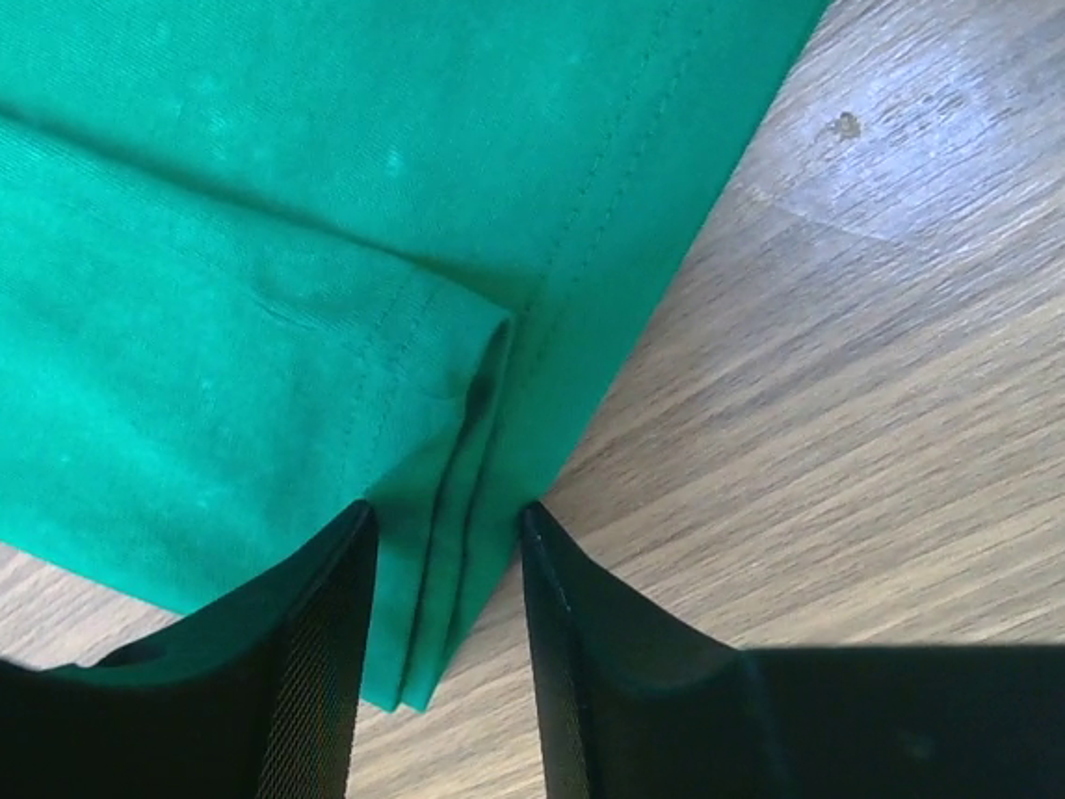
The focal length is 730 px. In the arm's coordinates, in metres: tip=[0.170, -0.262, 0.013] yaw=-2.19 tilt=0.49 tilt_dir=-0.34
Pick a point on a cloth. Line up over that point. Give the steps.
Cloth: at (249, 251)
Going straight down, the gripper lands at: (447, 509)
Offset right in the picture ≈ -0.036 m
Offset up in the picture ≈ 0.052 m
Picture right, in the arm's axes = (cos(yaw), sin(yaw)) = (cos(-2.19), sin(-2.19)) = (-0.580, -0.814)
Picture up, in the arm's axes = (-sin(yaw), cos(yaw)) = (0.814, -0.580)
Move = offset right × picture right + offset up × picture up = -0.036 × (-0.580, -0.814) + 0.052 × (0.814, -0.580) = (0.063, -0.001) m
Goal = tip + move = (0.170, -0.262) + (0.063, -0.001) = (0.233, -0.263) m
Distance to move = √(0.063² + (-0.001)²) = 0.063 m
Already lined up (within 0.02 m)? 0.063 ≥ 0.02, so no
